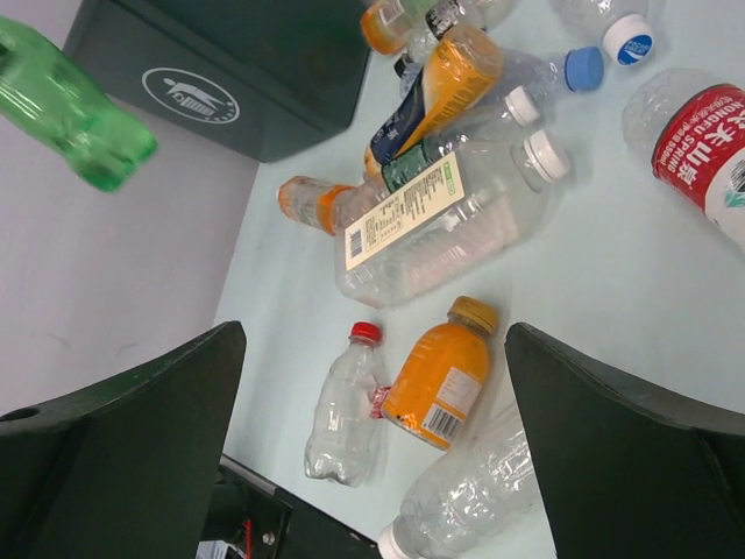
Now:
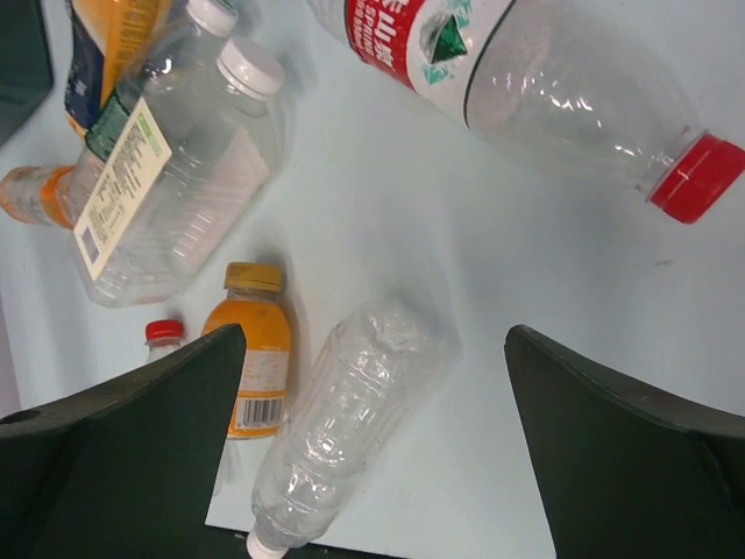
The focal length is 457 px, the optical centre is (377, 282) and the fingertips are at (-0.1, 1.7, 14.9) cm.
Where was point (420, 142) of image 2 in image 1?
[680, 254]
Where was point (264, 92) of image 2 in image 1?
[551, 174]
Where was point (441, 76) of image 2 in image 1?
[743, 203]
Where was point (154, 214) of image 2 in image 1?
[423, 236]
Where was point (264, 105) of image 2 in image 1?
[543, 184]
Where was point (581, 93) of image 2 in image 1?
out of view
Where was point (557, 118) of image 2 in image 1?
out of view
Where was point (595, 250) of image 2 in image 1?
out of view
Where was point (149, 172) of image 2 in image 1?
[437, 205]
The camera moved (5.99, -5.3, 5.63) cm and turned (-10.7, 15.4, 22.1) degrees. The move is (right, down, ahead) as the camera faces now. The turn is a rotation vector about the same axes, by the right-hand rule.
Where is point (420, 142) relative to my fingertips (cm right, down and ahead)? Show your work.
Same point in image 1: (680, 254)
Lens distortion: small
Without the rotation = (680, 254) rotated by (10.7, -15.4, -22.1) degrees = (494, 94)
Disparity in x = 494 - 420 = 74 px
Pixels from centre = 494 - 377 = 117 px
Depth = (focal length * move right - pixels from centre * move ahead) / disparity = (457 * 5.99 - 117 * 5.63) / 74 = (2737.43 - 658.71) / 74 = 2078.72 / 74 = 28.1 cm
Right of the camera = (x - centre x) * depth / focal length = (420 - 377) * 28.1 / 457 = 2.6 cm
Down from the camera = (y - centre y) * depth / focal length = (142 - 282) * 28.1 / 457 = -8.6 cm
From the fingertips = (right, down, depth) - fingertips = (2.6, -8.6, 28.1) - (-0.1, 1.7, 14.9) = (2.7, -10.3, 13.2) cm
Between the fingers? no
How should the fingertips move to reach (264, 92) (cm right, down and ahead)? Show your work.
Same point in image 1: (551, 174)
Lens distortion: small
Without the rotation = (551, 174) rotated by (10.7, -15.4, -22.1) degrees = (361, 51)
Disparity in x = 361 - 264 = 97 px
Pixels from centre = 361 - 377 = -16 px
Depth = (focal length * move right - pixels from centre * move ahead) / disparity = (457 * 5.99 - (-16) * 5.63) / 97 = (2737.43 - (-90.08)) / 97 = 2827.51 / 97 = 29.1 cm
Right of the camera = (x - centre x) * depth / focal length = (264 - 377) * 29.1 / 457 = -7.2 cm
Down from the camera = (y - centre y) * depth / focal length = (92 - 282) * 29.1 / 457 = -12.1 cm
From the fingertips = (right, down, depth) - fingertips = (-7.2, -12.1, 29.1) - (-0.1, 1.7, 14.9) = (-7.1, -13.8, 14.2) cm
Between the fingers? no
